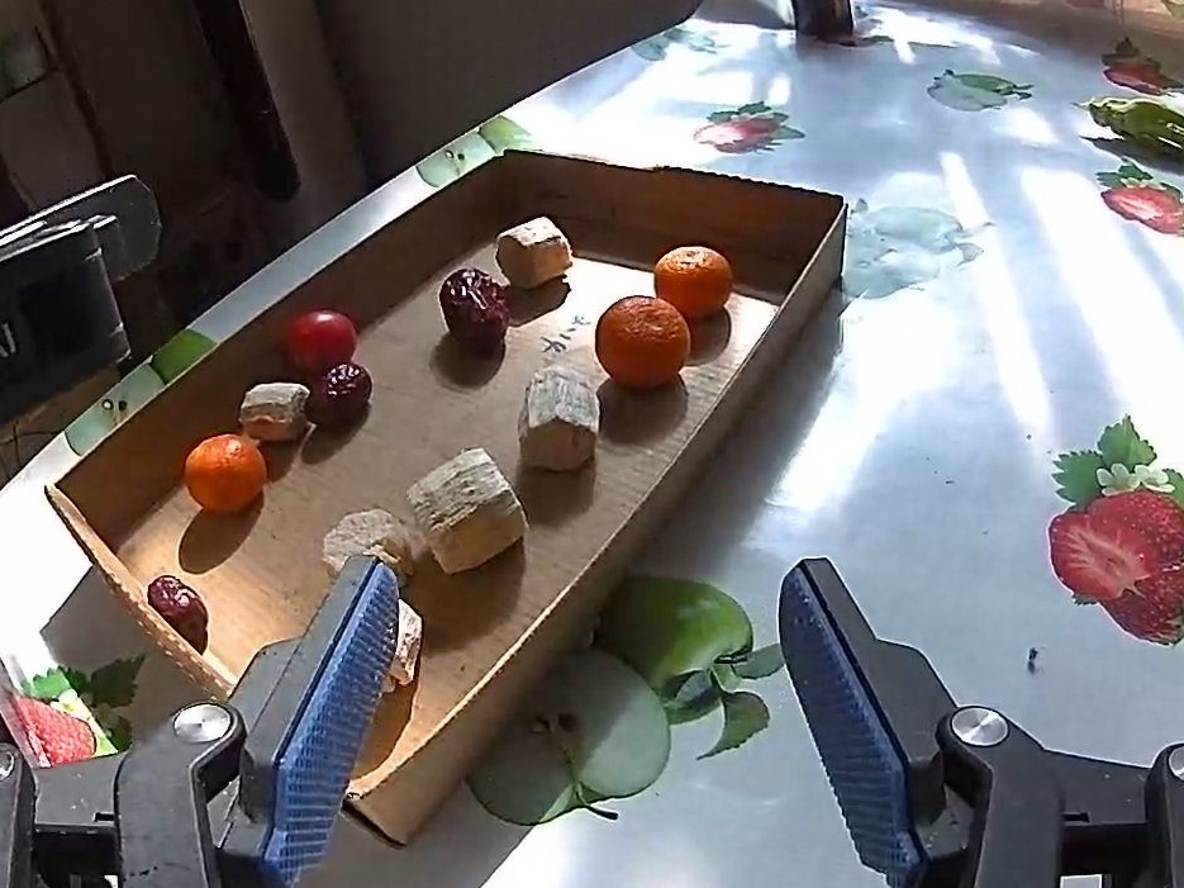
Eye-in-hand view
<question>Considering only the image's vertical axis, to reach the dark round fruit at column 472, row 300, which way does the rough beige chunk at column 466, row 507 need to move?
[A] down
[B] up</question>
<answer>B</answer>
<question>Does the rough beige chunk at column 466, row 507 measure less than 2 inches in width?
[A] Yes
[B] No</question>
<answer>A</answer>
